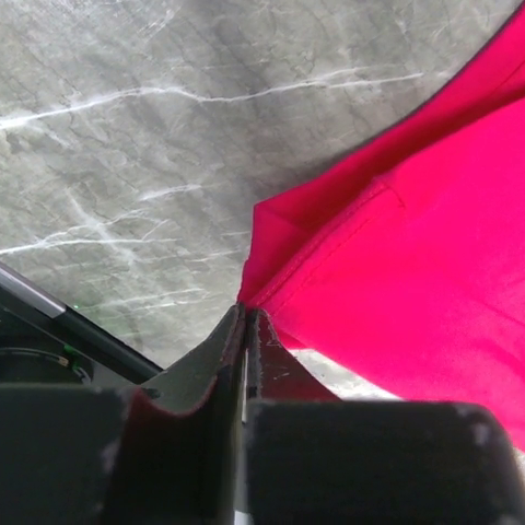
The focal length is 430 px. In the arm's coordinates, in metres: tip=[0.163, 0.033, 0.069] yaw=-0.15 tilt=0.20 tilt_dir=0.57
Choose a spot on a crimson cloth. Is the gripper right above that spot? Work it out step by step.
Crimson cloth: pixel (444, 263)
Spot straight below the gripper: (233, 206)
Gap right in the picture ≈ 0.113 m
Gap up in the picture ≈ -0.043 m
Picture right, in the arm's axes = (cos(yaw), sin(yaw)) = (cos(-0.15), sin(-0.15)) = (0.989, -0.149)
Picture up, in the arm's axes = (-sin(yaw), cos(yaw)) = (0.149, 0.989)
Move = gap right * picture right + gap up * picture up = 0.113 * (0.989, -0.149) + (-0.043) * (0.149, 0.989) = (0.105, -0.059) m
Goal = tip + move = (0.163, 0.033) + (0.105, -0.059) = (0.268, -0.026) m
Distance to move = sqrt(0.105^2 + (-0.059)^2) = 0.120 m
Lined up (within 0.02 m)? 0.120 >= 0.02, so no
